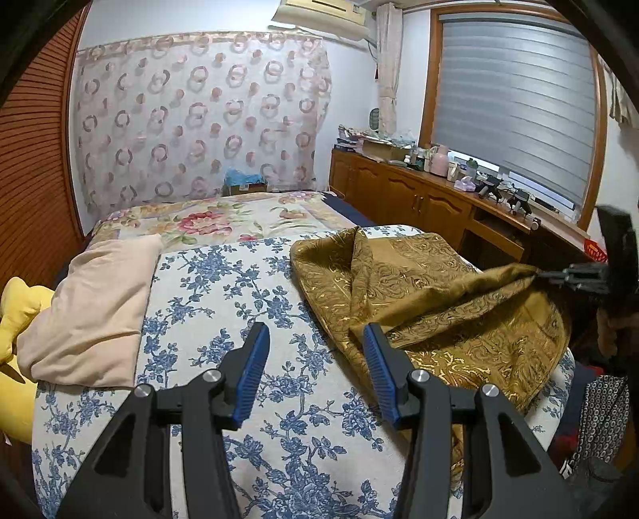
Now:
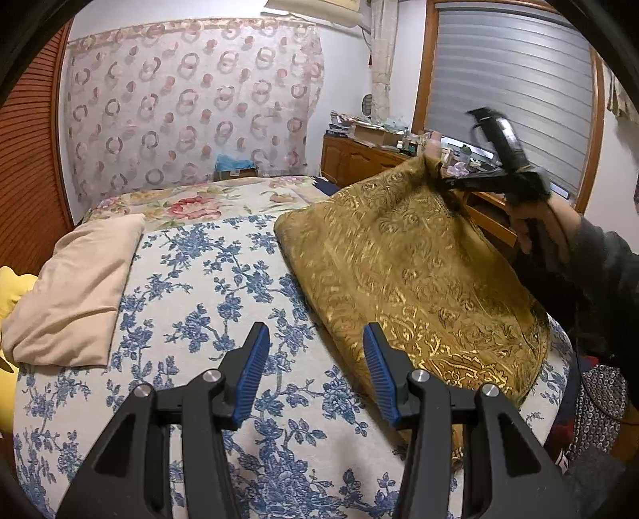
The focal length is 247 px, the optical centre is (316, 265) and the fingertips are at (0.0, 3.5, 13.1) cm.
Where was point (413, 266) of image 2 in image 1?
[422, 289]
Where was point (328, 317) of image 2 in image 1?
[344, 344]
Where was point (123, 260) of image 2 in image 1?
[143, 283]
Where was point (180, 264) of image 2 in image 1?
[200, 287]
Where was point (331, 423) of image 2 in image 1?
[350, 440]
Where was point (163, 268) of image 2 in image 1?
[183, 292]
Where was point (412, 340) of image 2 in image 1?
[428, 356]
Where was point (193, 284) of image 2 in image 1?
[215, 308]
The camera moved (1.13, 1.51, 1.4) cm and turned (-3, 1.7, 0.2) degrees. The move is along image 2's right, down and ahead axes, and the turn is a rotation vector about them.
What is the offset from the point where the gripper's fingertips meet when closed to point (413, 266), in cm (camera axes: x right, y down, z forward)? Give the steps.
In image 1: (422, 289)
Lens distortion: too large to triangulate
Depth ≈ 26.7 cm
Right of the camera ≈ 11.0 cm
Down from the camera ≈ 0.1 cm
From the fingertips = (right, down, depth) - fingertips = (11.0, 0.1, 26.7) - (0.0, 3.5, 13.1) = (11.0, -3.4, 13.6) cm
Between the fingers? no
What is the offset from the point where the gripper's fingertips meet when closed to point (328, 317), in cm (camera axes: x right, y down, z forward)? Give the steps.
In image 1: (344, 344)
Lens distortion: too large to triangulate
Depth ≈ 21.0 cm
Right of the camera = (x - centre x) * depth / focal length = (328 - 316) * 21.0 / 247 = 1.0 cm
Down from the camera = (y - centre y) * depth / focal length = (317 - 265) * 21.0 / 247 = 4.4 cm
From the fingertips = (right, down, depth) - fingertips = (1.0, 4.4, 21.0) - (0.0, 3.5, 13.1) = (1.0, 0.9, 7.9) cm
Between the fingers? no
